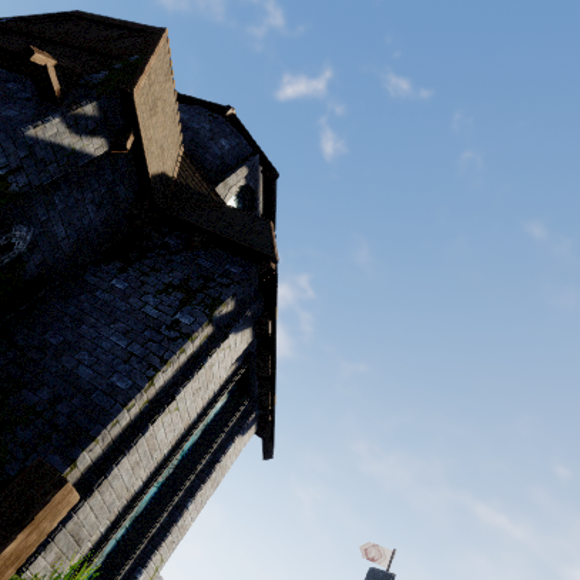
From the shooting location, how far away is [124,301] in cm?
826

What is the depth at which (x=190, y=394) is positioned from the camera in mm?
8097

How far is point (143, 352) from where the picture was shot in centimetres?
751

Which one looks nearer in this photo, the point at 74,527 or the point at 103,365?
the point at 74,527

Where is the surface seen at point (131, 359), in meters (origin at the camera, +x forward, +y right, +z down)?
(7.41, -2.58, 1.09)

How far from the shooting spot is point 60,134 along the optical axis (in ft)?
23.1

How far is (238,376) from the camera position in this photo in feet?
33.1

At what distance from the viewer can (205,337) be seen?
8.20 meters

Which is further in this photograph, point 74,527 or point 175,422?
point 175,422

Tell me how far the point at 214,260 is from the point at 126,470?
13.1 feet

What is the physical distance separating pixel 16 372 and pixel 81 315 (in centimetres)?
134

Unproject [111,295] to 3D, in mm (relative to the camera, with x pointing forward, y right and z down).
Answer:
(8347, -3318, 74)

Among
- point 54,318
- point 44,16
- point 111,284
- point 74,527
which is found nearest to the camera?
point 74,527

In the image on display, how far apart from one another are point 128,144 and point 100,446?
16.2ft

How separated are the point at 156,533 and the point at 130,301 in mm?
4985

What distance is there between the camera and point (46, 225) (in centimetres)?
779

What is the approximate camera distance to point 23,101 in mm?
7130

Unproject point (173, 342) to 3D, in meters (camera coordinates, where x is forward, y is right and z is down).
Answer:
(7.67, -1.98, 0.85)

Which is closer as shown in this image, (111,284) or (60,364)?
(60,364)

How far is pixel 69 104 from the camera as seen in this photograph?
7096 millimetres

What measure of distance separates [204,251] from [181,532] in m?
6.20

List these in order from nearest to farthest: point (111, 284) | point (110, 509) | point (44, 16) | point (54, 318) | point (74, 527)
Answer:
point (74, 527) → point (110, 509) → point (54, 318) → point (111, 284) → point (44, 16)

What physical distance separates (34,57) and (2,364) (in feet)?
15.5
